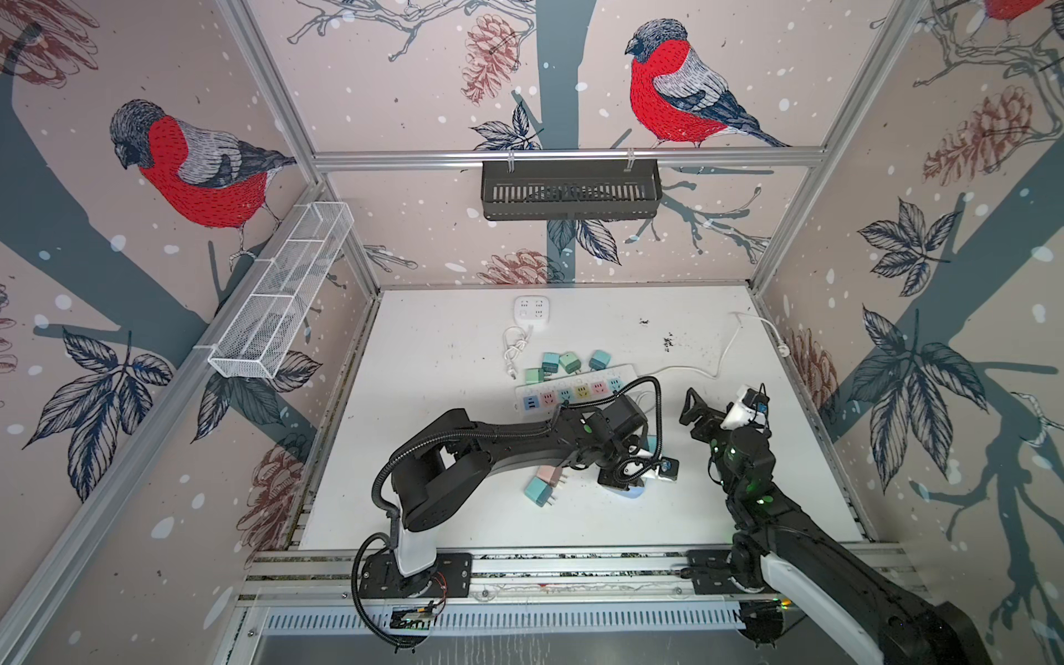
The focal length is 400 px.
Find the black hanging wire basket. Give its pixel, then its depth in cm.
(512, 190), 95.8 cm
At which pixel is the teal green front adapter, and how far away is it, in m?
(542, 493), 0.822 m
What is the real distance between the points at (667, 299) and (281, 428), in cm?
103.8
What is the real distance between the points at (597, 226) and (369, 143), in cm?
60.5
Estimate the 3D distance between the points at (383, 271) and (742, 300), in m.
1.092
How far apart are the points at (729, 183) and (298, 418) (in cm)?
118.4
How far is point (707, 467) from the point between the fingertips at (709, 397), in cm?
14.5
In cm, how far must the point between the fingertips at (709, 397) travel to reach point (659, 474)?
23.7
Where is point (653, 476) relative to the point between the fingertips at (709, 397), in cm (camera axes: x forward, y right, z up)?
-14.1, -15.7, -11.2
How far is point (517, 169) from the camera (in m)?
0.945
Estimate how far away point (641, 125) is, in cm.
91.8
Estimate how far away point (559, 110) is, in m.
0.897
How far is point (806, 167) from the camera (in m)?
0.975
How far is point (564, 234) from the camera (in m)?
1.149
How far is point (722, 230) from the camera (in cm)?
113.8
